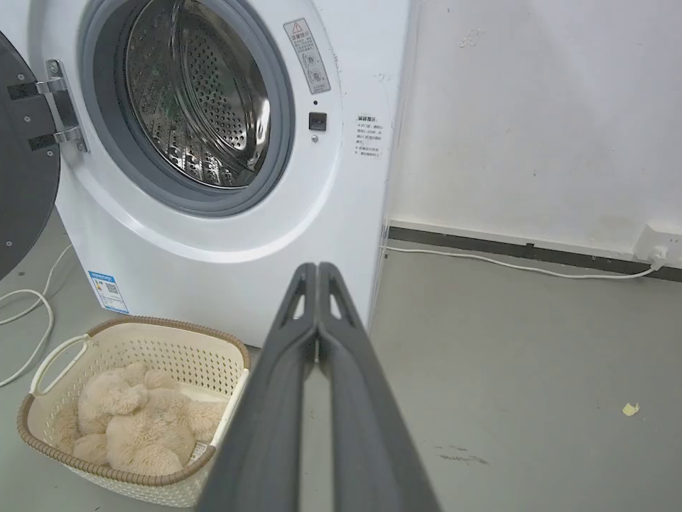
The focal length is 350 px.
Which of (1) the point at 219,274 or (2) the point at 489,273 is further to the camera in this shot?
(2) the point at 489,273

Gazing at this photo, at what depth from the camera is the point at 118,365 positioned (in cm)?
59.2

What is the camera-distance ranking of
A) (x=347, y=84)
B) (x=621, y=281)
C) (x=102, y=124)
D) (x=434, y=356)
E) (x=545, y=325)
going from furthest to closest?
(x=621, y=281), (x=545, y=325), (x=434, y=356), (x=102, y=124), (x=347, y=84)

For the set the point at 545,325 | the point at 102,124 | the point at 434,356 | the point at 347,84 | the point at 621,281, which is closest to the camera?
the point at 347,84

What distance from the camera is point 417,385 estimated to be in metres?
0.688

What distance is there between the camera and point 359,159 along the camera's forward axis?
0.427 metres

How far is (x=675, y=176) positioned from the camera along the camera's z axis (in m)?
0.847

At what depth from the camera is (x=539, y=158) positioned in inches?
34.83

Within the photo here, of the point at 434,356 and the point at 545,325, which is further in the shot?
the point at 545,325

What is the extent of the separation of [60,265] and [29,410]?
25.02 inches

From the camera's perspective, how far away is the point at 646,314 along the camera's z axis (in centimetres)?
87.4

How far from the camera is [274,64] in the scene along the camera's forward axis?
1.327 ft

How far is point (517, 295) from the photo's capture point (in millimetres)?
919

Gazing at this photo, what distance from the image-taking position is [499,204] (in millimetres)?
967

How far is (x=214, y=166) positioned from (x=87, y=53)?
0.758 feet

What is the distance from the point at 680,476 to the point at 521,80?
791mm

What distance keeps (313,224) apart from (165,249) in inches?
11.39

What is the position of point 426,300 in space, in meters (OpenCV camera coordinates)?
(0.210, 0.110, 0.891)

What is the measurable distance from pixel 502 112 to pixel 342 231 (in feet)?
1.961

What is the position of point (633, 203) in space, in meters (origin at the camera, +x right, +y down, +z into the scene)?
(0.719, -0.129, 0.901)

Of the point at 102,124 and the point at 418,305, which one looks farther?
the point at 418,305

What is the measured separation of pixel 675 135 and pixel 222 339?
1.049 m

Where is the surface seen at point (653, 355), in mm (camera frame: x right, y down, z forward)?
(662, 212, 772)
